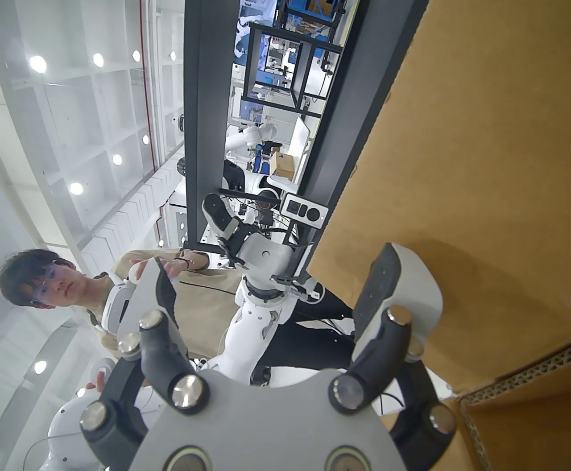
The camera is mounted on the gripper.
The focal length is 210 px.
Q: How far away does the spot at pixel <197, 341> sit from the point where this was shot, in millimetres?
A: approx. 626 mm
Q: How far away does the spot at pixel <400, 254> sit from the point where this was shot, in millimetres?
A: approx. 87 mm
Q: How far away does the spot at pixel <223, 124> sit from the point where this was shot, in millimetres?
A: approx. 608 mm
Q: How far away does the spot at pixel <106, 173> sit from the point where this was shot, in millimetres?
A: approx. 3863 mm
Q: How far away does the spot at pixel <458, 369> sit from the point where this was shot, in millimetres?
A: approx. 124 mm
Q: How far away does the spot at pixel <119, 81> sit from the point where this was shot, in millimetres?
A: approx. 3652 mm
